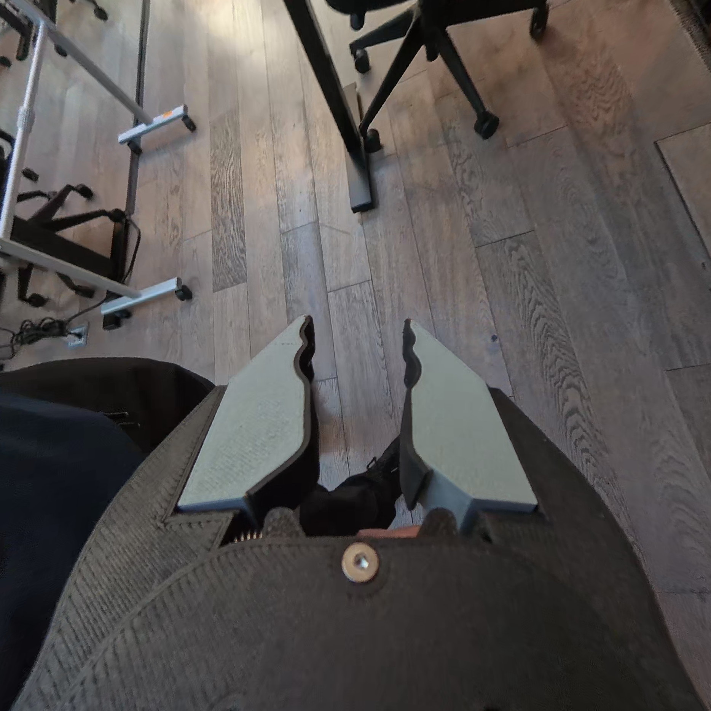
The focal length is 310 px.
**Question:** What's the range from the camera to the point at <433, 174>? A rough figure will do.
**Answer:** 1.02 meters

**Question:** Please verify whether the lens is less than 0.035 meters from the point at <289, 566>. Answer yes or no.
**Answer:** No

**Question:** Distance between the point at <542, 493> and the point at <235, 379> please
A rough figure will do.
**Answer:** 0.09 meters

